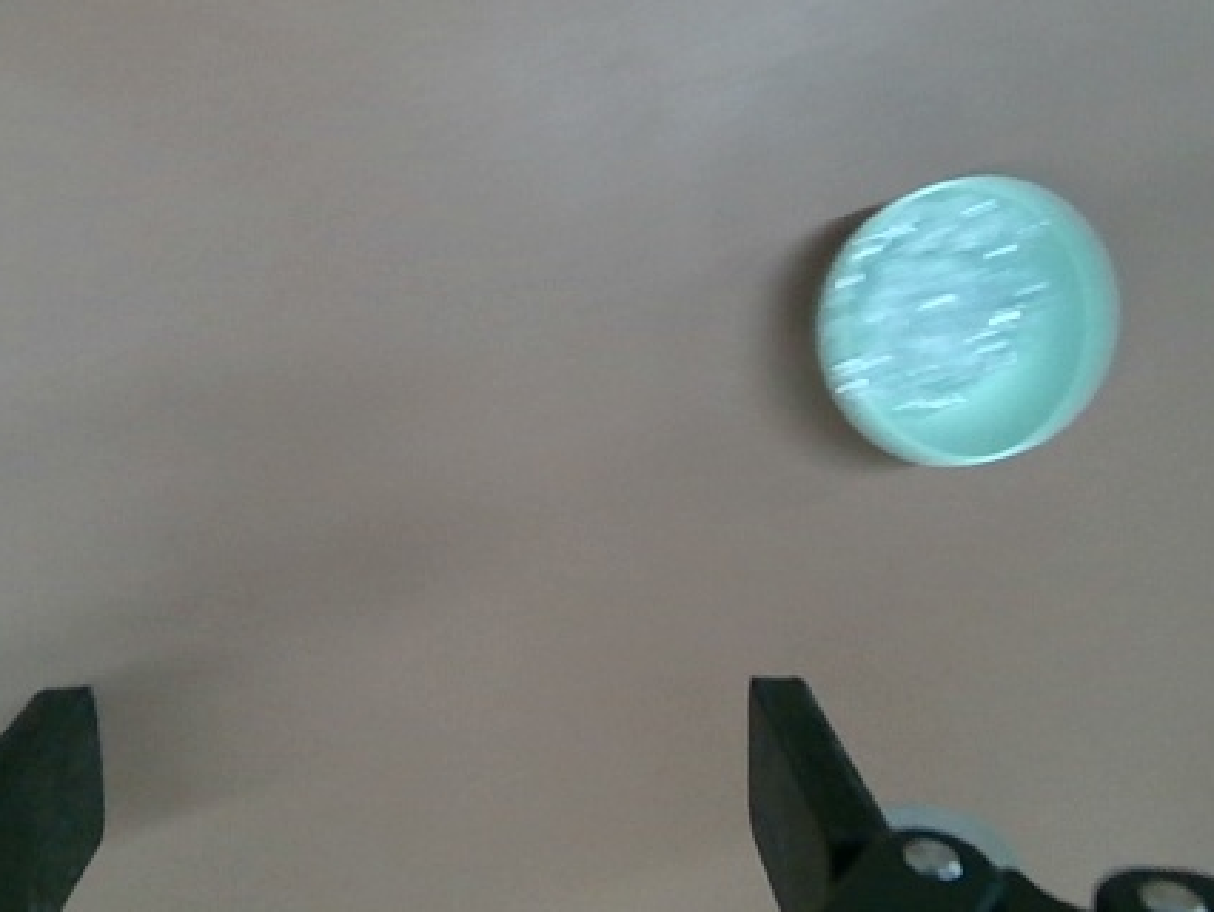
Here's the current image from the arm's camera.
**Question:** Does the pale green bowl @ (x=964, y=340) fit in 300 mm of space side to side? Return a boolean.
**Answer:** true

